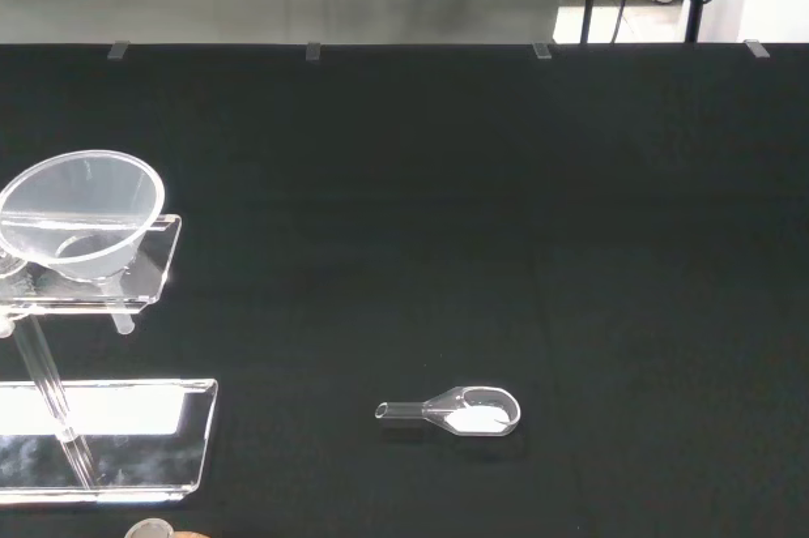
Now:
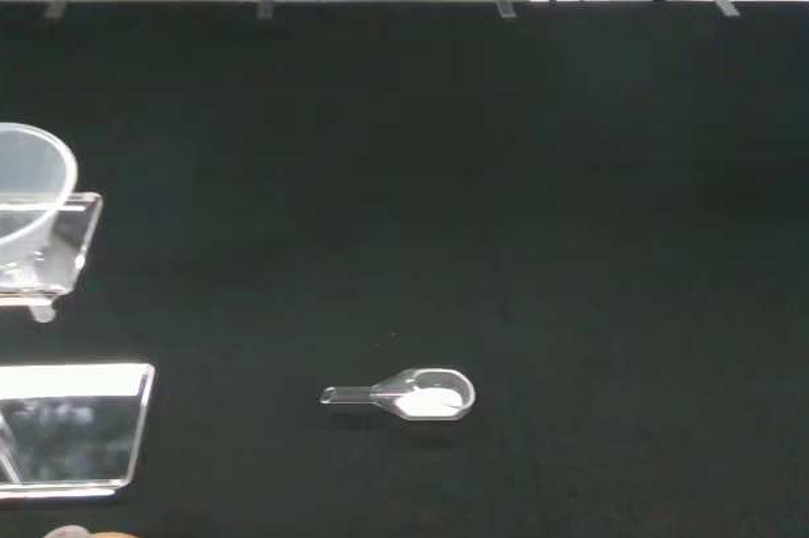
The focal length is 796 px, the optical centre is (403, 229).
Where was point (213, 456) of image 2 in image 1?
[275, 465]
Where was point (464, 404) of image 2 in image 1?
[511, 420]
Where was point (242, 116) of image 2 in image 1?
[294, 152]
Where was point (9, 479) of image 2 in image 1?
[82, 485]
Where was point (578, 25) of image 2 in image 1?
[612, 65]
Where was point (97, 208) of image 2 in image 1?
[178, 228]
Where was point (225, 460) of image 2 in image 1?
[286, 469]
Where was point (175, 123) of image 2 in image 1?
[232, 158]
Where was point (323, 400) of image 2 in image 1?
[377, 414]
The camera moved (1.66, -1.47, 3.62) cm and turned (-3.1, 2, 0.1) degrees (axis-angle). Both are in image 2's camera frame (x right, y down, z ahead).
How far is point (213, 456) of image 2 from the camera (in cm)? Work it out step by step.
Match in image 1: (275, 465)
Lens distortion: small
With the camera's turn undone = (275, 465) rotated by (3.1, -2, -0.1) degrees = (249, 420)
Shift in x = 249 - 213 = 36 px
Pixels from centre = 249 - 403 = -154 px
Depth = (focal length * move right - pixels from centre * move ahead) / shift = (796 * 1.66 - (-154) * 3.62) / 36 = (1321.36 - (-557.48)) / 36 = 1878.84 / 36 = 52.2 cm
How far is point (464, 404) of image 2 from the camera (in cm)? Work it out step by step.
Match in image 1: (511, 420)
Lens distortion: small
With the camera's turn undone = (511, 420) rotated by (3.1, -2, -0.1) degrees = (482, 374)
Shift in y = 374 - 404 = -30 px
Pixels from centre = 374 - 229 = 145 px
Depth = (focal length * move down - pixels from centre * move ahead) / shift = (796 * (-1.47) - 145 * 3.62) / (-30) = (-1170.12 - 524.9) / (-30) = -1695.02 / (-30) = 56.5 cm
